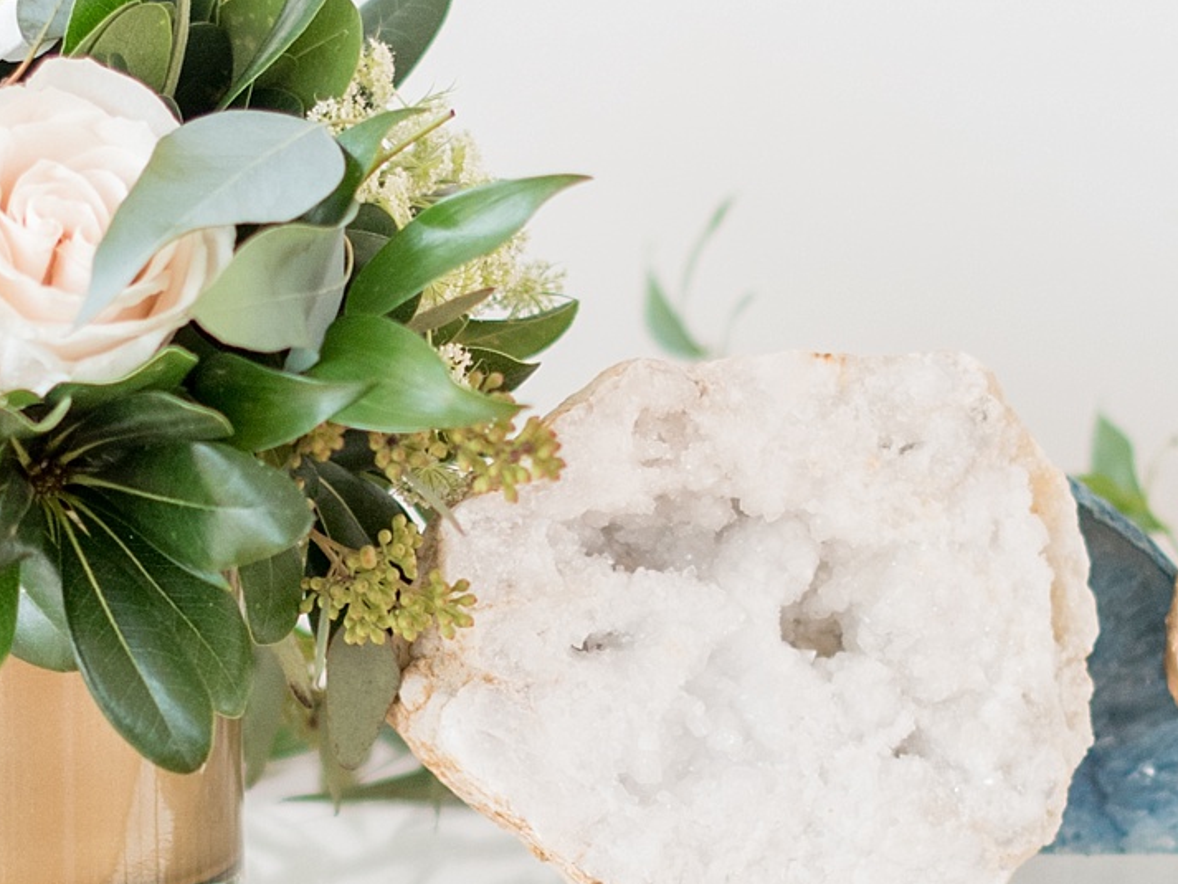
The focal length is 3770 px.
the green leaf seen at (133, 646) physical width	0.023 m
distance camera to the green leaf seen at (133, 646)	0.776 m
